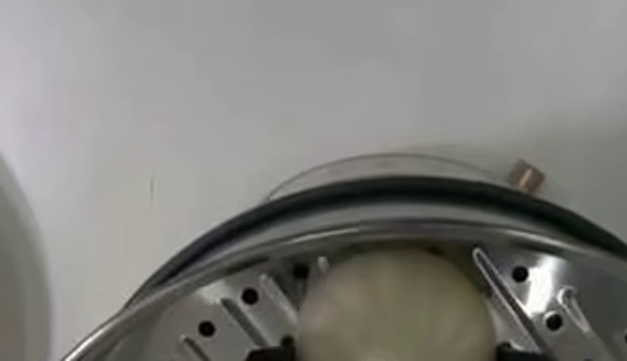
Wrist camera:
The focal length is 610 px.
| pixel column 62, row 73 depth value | 38.4 centimeters |
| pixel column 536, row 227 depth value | 16.9 centimeters |
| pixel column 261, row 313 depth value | 24.8 centimeters |
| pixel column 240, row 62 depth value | 37.6 centimeters |
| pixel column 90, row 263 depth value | 40.0 centimeters |
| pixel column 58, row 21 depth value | 37.9 centimeters |
